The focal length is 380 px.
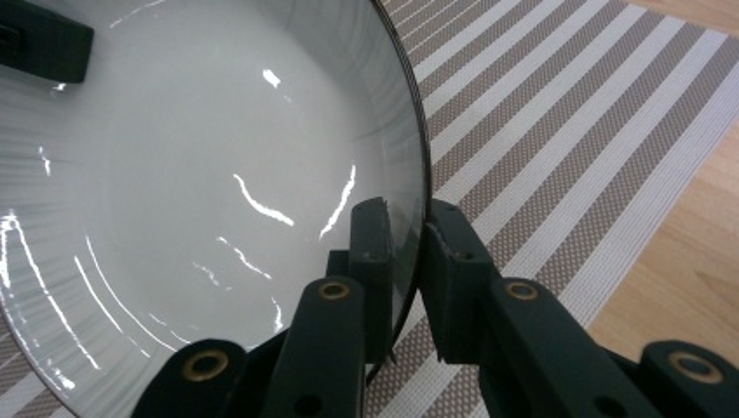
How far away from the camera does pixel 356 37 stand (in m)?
0.12

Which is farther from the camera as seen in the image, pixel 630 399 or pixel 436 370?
pixel 436 370

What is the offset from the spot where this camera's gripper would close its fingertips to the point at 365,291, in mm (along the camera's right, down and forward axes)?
(-10, 9, -35)

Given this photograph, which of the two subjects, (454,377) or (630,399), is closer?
(630,399)

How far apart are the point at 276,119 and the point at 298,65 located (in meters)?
0.02

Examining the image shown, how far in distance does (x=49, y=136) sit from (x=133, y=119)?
1.13 inches

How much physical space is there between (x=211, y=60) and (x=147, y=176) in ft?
0.17

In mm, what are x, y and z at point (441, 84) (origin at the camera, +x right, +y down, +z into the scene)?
(43, -72, 218)

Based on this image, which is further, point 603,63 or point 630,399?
point 603,63

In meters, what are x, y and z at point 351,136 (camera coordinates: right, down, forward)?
(-0.005, -0.023, 0.121)

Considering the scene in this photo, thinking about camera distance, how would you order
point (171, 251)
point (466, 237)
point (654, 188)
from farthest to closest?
point (654, 188), point (171, 251), point (466, 237)

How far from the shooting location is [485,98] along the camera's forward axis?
20.9 cm

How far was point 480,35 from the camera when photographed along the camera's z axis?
239 mm

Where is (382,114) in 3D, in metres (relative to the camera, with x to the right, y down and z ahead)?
(0.004, -0.028, 0.112)

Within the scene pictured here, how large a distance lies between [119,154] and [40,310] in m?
0.06

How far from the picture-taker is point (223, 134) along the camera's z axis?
0.457ft

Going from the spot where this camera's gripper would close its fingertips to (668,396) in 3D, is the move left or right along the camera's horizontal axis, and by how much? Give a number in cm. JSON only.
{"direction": "right", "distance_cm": 3.1}

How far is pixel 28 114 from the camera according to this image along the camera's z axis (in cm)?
13.5

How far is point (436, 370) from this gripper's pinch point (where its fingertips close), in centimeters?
6.0

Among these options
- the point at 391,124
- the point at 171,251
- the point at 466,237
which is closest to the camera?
the point at 466,237

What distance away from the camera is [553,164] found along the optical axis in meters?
0.18

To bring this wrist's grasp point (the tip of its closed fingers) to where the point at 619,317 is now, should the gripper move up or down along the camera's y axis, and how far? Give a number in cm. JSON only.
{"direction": "down", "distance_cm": 3.3}

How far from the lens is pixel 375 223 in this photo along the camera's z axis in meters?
0.09

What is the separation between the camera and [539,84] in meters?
0.21

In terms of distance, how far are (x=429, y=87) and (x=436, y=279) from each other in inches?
6.41

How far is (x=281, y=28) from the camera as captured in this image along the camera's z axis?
13.4 cm

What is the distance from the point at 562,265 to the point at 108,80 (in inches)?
7.70
